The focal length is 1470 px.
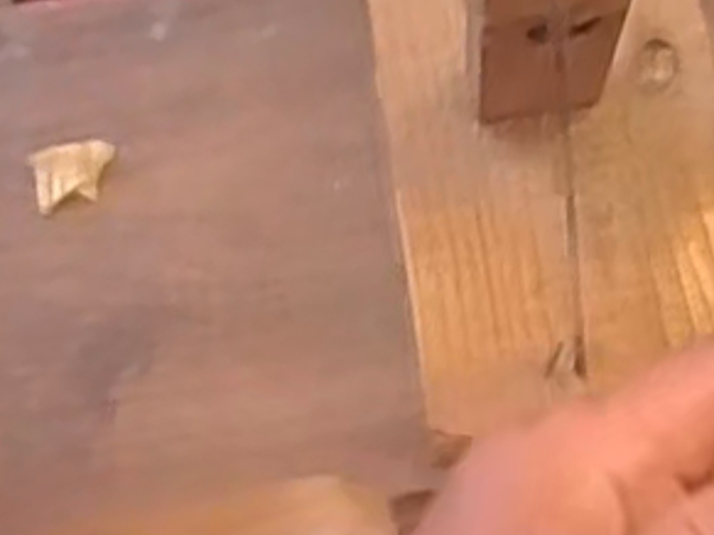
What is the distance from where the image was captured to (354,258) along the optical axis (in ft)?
1.316

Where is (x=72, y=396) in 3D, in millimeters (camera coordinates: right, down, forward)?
(-73, 34, 393)

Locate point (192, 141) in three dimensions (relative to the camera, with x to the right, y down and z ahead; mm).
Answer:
(-44, -35, 414)

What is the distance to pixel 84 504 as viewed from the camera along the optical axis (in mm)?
380

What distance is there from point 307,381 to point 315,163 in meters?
0.061

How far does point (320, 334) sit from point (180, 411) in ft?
0.136

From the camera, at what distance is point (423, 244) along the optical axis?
1.226 feet

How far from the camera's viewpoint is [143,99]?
42.0cm

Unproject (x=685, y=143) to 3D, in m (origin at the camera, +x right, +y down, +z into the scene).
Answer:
(0.086, -0.033, 0.379)

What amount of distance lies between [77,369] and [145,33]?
98 millimetres

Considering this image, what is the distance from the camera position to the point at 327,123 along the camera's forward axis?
1.350 feet

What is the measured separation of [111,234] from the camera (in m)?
0.406

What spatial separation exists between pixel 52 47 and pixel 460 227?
133 millimetres

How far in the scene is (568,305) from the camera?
0.367 meters

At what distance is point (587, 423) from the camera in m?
0.232

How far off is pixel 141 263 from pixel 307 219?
46 mm

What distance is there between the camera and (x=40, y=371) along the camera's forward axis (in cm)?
39.6

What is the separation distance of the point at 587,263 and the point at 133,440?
12.6cm
